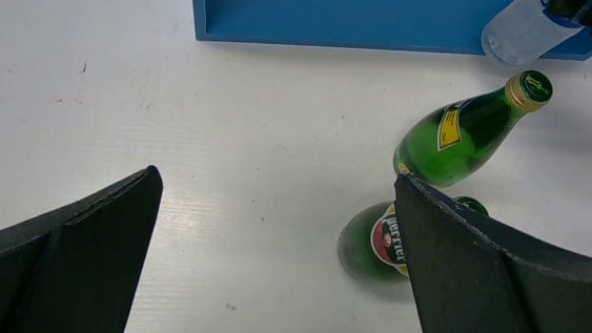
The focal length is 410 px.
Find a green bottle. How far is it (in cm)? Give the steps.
Position in the image: (458, 136)
Edges: (456, 102), (491, 155)
Span in pixels = sqrt((491 - 456)^2 + (155 - 102)^2) = 64 px
True span: about 5.1 cm
Depth = focal length * true span / span in pixels = 410 * 5.1 / 64 = 32.7 cm
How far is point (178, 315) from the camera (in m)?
0.357
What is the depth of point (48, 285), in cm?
8.5
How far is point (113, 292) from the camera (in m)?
0.113
